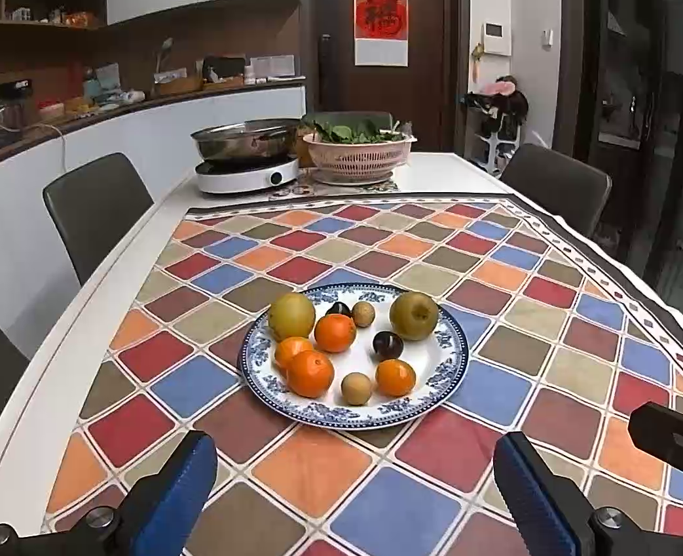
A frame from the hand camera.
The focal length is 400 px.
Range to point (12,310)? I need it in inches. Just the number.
33.0

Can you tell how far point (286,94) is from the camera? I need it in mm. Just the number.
1856

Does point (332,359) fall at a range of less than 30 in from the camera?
Yes

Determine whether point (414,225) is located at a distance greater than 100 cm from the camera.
No

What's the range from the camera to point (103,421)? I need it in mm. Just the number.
305

